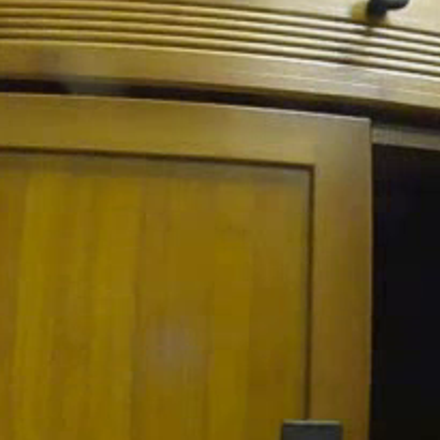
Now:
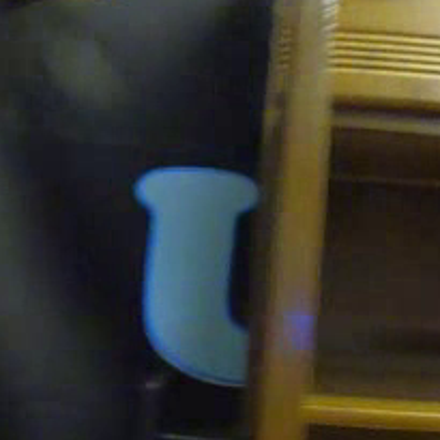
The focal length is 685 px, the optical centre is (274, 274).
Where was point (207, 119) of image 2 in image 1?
out of view
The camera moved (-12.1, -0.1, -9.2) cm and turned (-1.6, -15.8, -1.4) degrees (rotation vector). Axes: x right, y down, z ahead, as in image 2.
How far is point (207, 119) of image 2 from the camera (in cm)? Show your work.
In image 1: out of view, so can't triangulate
Depth: about 92.6 cm
